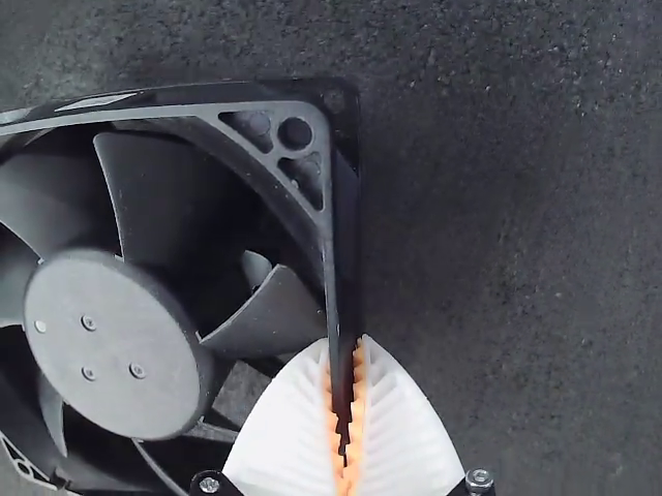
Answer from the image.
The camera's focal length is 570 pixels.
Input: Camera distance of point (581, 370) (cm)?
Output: Looks like 14 centimetres.
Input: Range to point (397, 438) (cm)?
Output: It's 11 centimetres away.
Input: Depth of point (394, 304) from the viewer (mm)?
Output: It's roughly 146 millimetres from the lens.
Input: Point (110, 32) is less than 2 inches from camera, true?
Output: No.
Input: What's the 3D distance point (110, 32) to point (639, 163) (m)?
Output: It comes to 0.14 metres.
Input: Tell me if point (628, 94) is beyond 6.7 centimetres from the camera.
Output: Yes.
